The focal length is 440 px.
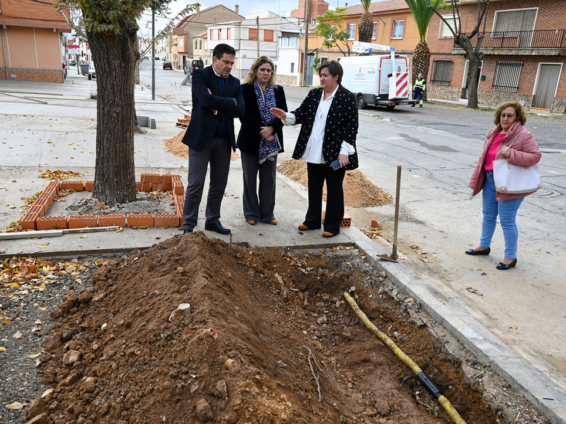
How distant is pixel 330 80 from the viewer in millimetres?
4609

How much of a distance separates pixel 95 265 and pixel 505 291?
3.89 m

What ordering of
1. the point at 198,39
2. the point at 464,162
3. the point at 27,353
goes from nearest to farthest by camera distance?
1. the point at 27,353
2. the point at 464,162
3. the point at 198,39

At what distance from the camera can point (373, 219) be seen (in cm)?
637

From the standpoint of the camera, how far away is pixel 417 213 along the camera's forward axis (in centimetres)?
660

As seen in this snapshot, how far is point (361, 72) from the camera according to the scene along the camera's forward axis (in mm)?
21891

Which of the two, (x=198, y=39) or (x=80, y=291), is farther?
(x=198, y=39)

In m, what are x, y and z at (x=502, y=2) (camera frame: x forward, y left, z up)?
(28.74, -14.58, 13.93)

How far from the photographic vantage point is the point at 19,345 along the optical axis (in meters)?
2.91

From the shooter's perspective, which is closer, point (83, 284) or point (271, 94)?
point (83, 284)

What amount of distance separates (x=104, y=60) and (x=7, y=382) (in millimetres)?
3620

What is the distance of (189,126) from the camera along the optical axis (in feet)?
14.8

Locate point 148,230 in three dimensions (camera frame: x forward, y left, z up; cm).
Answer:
(472, 145, -20)

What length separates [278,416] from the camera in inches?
82.7

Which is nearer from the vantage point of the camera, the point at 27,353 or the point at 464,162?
the point at 27,353

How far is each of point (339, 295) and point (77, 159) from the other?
243 inches

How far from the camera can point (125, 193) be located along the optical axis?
17.5 ft

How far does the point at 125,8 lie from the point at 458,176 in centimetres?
695

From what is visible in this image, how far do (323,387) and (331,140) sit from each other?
9.01 ft

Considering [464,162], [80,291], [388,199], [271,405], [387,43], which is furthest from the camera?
[387,43]

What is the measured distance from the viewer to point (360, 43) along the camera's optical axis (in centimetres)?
2387

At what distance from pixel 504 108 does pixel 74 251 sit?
4.51m

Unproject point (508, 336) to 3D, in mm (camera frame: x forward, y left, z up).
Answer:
(3297, -1717, -951)
